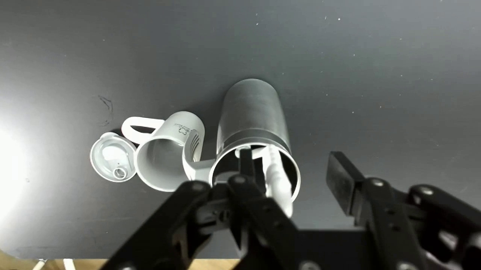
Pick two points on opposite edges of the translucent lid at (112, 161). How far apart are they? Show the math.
Real span ≈ 9.3 cm
Opposite edges: (112, 132), (113, 181)
Span in the image = √((113 - 112)² + (181 - 132)²) = 49 px
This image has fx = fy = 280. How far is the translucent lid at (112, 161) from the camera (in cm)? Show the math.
Distance from the camera = focal length × real span / span in the image = 280 × 9.3 / 49 = 53.1 cm
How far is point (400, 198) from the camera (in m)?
0.124
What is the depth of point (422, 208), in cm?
11.4
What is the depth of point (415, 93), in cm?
45.7
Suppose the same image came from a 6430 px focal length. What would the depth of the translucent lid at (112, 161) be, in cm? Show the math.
Distance from the camera = focal length × real span / span in the image = 6430 × 9.3 / 49 = 1220.4 cm
